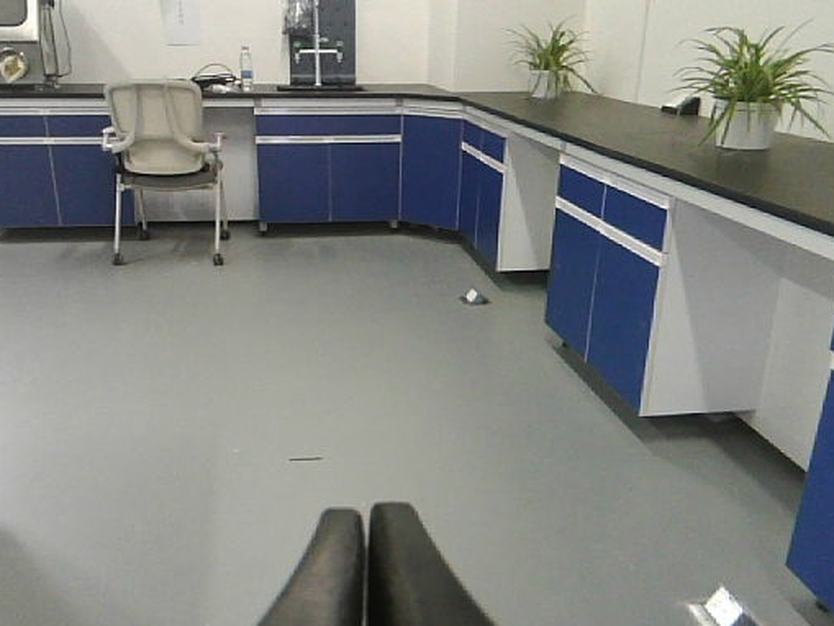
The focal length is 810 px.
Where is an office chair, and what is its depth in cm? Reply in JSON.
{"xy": [166, 154], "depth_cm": 381.9}
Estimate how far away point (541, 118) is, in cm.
310.6
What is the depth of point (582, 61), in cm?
419.5
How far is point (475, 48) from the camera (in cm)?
425.5
